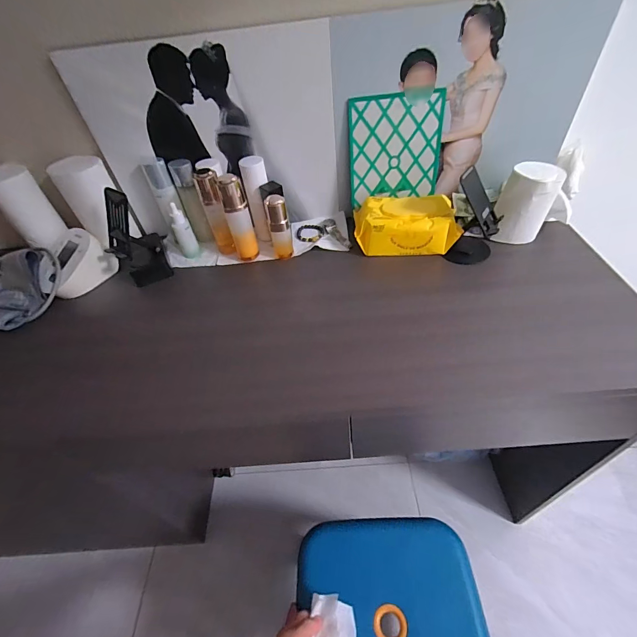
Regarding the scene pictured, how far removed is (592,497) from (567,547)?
0.166 m

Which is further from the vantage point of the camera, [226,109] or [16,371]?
[16,371]

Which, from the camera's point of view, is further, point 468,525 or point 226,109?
point 468,525

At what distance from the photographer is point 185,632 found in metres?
0.930

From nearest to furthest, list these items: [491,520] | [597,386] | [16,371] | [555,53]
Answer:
[597,386]
[555,53]
[16,371]
[491,520]

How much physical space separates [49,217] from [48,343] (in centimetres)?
29.5

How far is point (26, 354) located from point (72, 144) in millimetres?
471

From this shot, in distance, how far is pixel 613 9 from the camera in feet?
1.739

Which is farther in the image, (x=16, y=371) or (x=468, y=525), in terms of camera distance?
(x=468, y=525)

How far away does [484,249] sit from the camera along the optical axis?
25.47 inches

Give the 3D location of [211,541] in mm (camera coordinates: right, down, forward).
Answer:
(-326, 679, 1045)

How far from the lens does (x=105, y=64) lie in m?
0.544

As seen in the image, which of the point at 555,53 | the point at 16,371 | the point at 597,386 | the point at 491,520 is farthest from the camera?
the point at 491,520

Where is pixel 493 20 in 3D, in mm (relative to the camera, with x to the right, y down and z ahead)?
(271, -461, 530)

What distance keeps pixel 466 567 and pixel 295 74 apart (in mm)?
867

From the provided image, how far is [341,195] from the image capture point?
733 mm

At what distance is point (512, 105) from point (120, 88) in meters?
0.703

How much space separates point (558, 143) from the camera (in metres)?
0.666

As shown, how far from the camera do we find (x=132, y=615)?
973 millimetres

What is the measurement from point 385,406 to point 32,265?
0.683 meters

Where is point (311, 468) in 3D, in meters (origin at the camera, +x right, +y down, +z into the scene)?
(-0.021, 0.486, 1.112)

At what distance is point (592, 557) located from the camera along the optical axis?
0.943m

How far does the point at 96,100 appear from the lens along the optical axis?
58.6 centimetres
